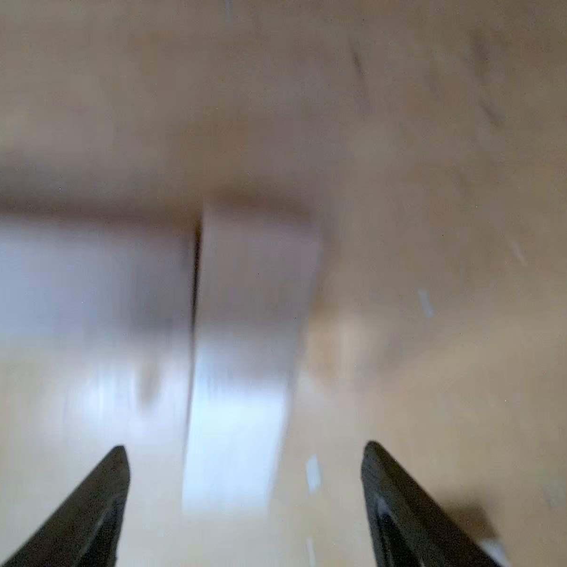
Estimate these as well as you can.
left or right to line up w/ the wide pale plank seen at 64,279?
Left
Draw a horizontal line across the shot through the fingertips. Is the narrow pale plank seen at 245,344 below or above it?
Above
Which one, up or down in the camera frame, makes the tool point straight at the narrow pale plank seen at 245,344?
Up
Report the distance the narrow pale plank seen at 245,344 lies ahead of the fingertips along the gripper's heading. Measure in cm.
About 0.8 centimeters
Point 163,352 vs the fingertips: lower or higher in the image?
Higher
